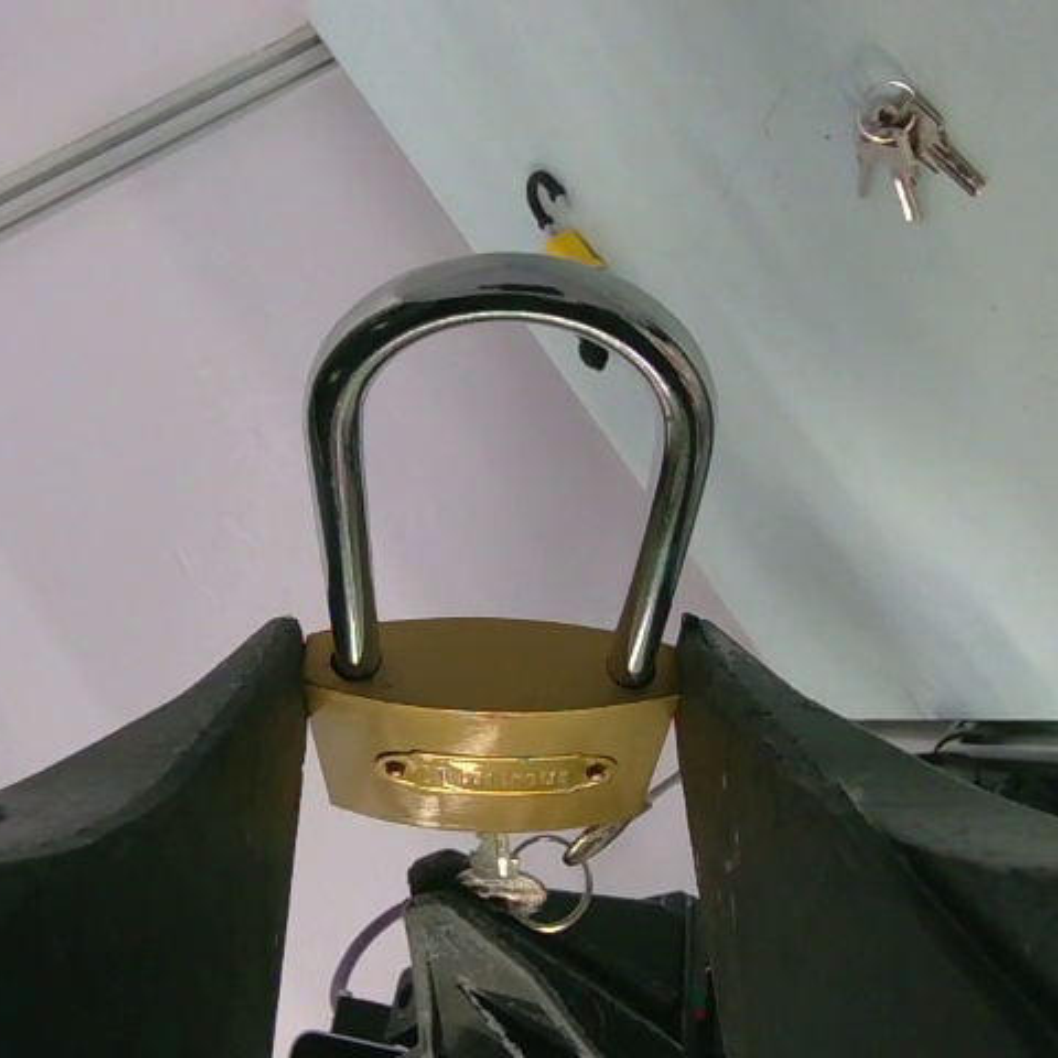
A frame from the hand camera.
Query: The brass padlock @ (x=490, y=717) width in millimeters? Just the number.
Result: 49
Query: How long is the brass padlock @ (x=490, y=717) in millimeters? Just the number.
Result: 84
Query: Next, the distance between the brass padlock @ (x=490, y=717) and the steel shackle @ (x=483, y=287). Report lengths in millimeters. Just the number.
Result: 59
